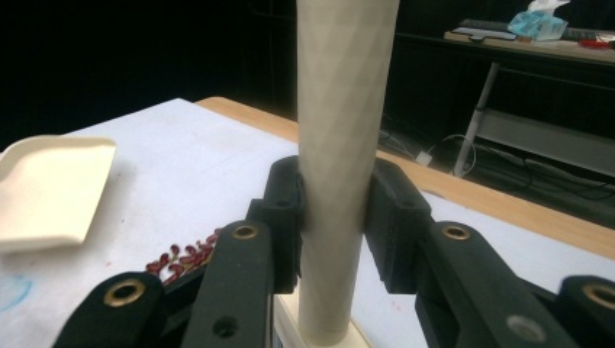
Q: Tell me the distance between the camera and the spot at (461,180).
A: It's 18.8 inches away.
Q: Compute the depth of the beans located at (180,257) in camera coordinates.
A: Its depth is about 12.3 inches.
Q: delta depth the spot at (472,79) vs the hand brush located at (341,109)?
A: The spot at (472,79) is 56.0 inches farther back.
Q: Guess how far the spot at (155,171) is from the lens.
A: The depth is 17.4 inches.
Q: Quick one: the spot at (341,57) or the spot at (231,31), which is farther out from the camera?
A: the spot at (231,31)
